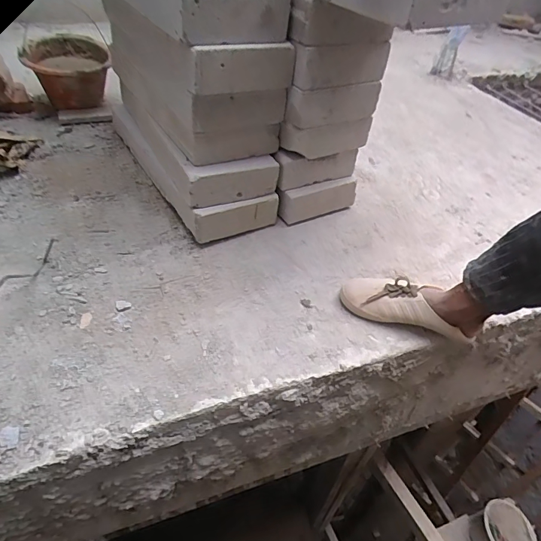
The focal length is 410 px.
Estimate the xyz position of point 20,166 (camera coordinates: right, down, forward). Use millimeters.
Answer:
(-669, -278, 1095)

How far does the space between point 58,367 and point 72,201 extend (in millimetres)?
477

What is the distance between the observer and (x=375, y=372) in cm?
77.4

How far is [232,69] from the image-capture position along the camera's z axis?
0.725 meters

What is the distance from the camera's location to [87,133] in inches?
51.19

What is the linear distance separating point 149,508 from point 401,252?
0.768 metres

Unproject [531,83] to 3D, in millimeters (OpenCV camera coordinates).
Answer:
(1451, -1041, 2279)

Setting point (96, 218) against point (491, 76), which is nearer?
point (96, 218)

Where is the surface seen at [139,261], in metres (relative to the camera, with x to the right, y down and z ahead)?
(-0.279, -0.020, 0.873)

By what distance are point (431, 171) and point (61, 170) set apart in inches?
42.46

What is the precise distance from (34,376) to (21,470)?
0.145 metres

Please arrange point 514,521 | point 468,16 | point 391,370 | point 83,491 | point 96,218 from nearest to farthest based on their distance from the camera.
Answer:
point 468,16
point 83,491
point 391,370
point 96,218
point 514,521

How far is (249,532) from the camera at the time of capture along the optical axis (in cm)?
202.5

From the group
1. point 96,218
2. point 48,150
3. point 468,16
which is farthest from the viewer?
point 48,150

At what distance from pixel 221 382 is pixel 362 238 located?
0.490 meters

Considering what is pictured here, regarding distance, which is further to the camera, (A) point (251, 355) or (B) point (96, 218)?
(B) point (96, 218)

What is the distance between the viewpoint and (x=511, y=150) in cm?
146.6

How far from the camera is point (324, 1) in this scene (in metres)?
0.685

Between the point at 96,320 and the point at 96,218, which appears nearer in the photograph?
the point at 96,320

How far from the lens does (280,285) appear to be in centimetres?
84.6

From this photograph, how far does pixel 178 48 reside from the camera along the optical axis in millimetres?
680

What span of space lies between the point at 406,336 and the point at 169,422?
18.13 inches

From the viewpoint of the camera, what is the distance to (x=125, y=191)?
105.3cm
